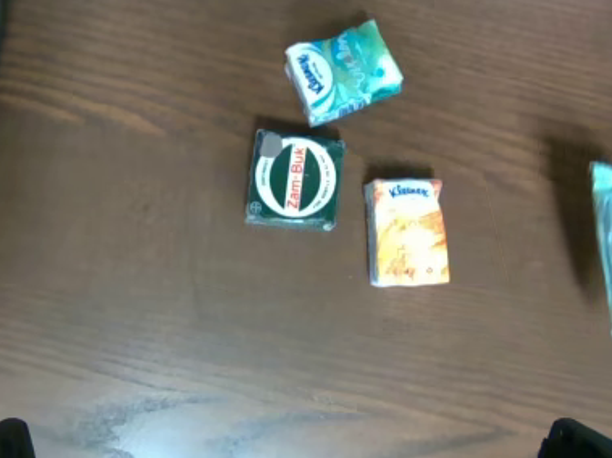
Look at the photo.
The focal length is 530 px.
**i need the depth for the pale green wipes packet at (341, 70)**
Around 35.7 centimetres

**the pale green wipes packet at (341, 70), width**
Around 6.8 centimetres

